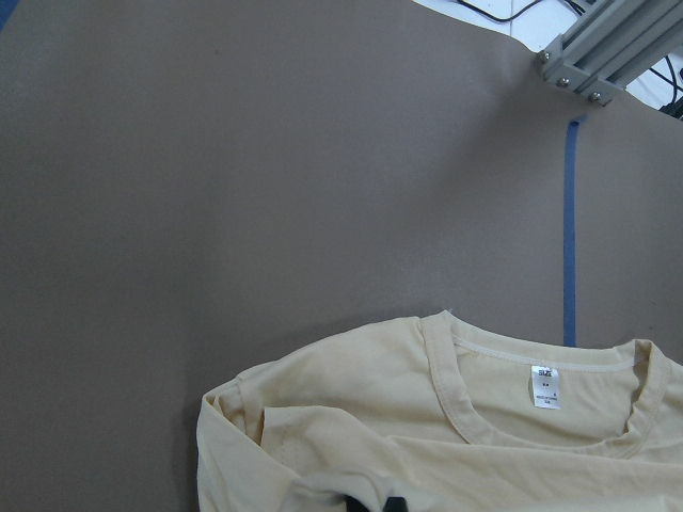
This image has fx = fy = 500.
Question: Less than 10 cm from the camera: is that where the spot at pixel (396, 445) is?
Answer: nope

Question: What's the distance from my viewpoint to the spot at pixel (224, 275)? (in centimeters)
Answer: ~27.9 cm

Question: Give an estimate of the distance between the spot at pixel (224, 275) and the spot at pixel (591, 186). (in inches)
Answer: ~11.7 in

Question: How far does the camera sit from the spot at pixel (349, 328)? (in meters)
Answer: ~0.295 m

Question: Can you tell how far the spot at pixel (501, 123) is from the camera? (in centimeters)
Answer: ~38.5 cm

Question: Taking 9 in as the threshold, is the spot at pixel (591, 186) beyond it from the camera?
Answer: yep

